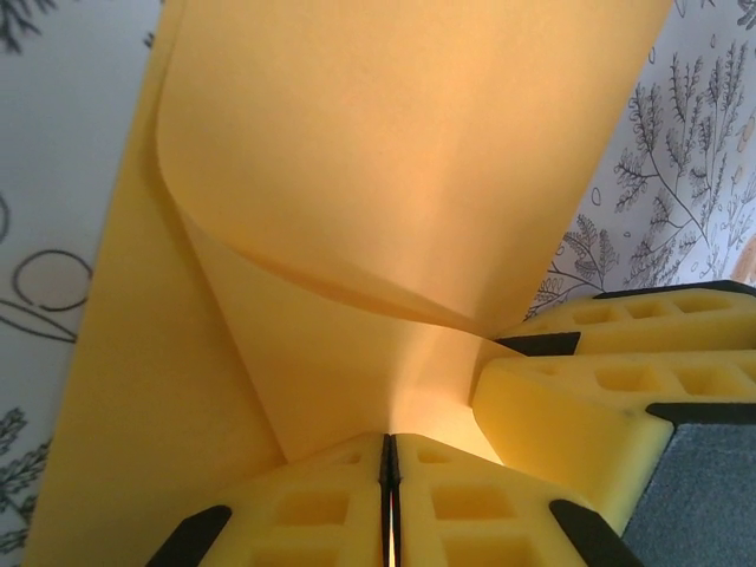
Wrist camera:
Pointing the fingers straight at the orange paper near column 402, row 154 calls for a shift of 0.00 m right and 0.06 m up.
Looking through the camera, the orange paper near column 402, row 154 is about 0.07 m away.
